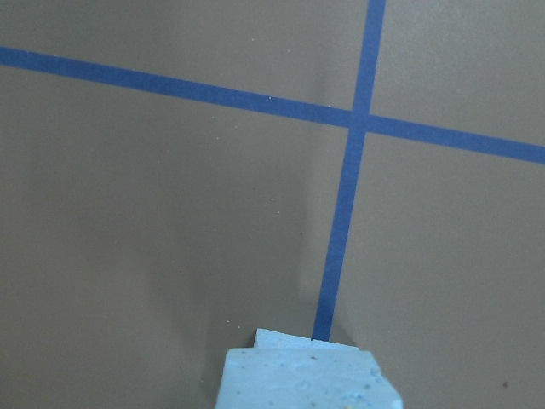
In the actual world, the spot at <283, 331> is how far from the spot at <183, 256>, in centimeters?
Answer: approx. 7.0 cm
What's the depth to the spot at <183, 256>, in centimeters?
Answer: approx. 22.1 cm
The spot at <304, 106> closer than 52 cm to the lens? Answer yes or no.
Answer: yes
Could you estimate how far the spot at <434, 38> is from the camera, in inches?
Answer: approx. 8.8 in
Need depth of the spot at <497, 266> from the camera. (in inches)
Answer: approx. 9.0 in
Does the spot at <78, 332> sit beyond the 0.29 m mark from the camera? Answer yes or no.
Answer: no
